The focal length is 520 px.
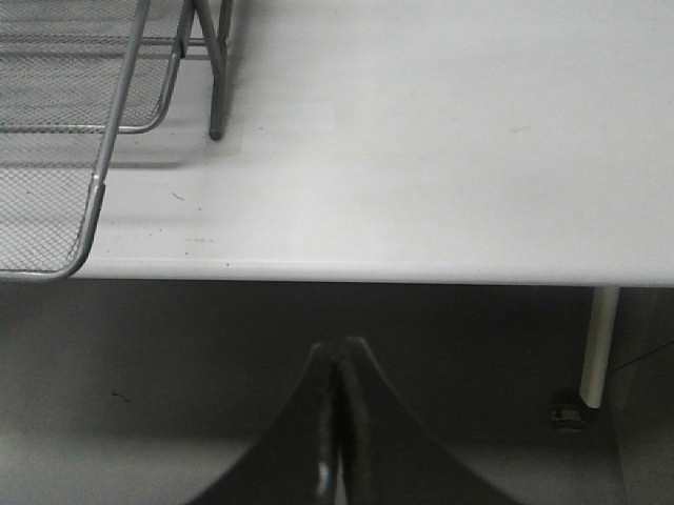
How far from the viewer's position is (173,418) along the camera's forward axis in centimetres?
104.7

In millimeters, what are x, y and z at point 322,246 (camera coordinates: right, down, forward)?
(-8, 5, 378)

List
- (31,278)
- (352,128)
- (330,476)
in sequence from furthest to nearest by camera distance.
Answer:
(352,128)
(31,278)
(330,476)

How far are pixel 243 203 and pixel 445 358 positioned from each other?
783 millimetres

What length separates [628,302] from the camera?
0.822 meters

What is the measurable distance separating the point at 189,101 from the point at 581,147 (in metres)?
0.320

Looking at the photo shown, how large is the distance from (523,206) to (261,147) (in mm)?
207

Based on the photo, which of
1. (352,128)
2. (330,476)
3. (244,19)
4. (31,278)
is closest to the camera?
(330,476)

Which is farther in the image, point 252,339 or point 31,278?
point 252,339

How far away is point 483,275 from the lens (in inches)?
14.48

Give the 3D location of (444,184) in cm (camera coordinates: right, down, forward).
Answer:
(8.5, -4.3, 39.7)

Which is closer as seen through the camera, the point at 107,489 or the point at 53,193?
the point at 53,193

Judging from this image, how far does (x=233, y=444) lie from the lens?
1.023 metres

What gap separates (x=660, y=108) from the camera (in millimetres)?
420

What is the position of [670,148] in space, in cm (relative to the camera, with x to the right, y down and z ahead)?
(26.0, -7.1, 40.4)

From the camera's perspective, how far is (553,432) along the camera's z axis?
3.253ft

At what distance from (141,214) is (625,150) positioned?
0.374 metres

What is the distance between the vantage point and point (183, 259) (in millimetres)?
378

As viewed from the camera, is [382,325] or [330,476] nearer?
[330,476]

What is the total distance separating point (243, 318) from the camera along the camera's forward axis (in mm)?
1115

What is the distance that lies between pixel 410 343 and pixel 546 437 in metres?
0.303

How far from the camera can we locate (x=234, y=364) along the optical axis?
42.58 inches

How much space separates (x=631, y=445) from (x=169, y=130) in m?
0.872
